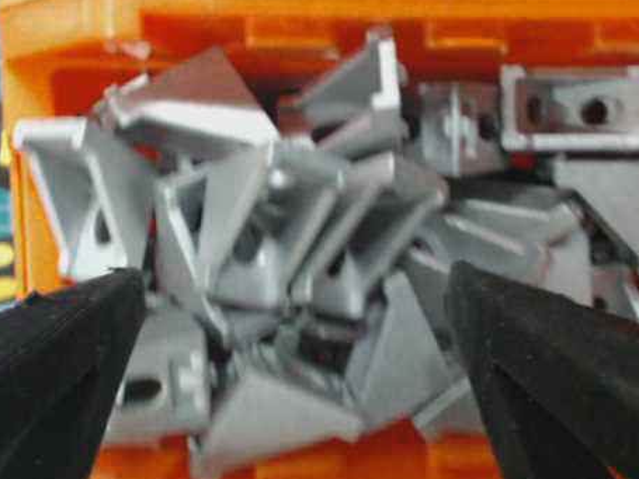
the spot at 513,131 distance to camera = 22.0 centimeters
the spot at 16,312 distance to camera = 11.9 centimeters
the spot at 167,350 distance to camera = 17.8 centimeters
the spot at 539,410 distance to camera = 12.7 centimeters
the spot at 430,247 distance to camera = 22.4 centimeters
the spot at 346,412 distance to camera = 19.3 centimeters
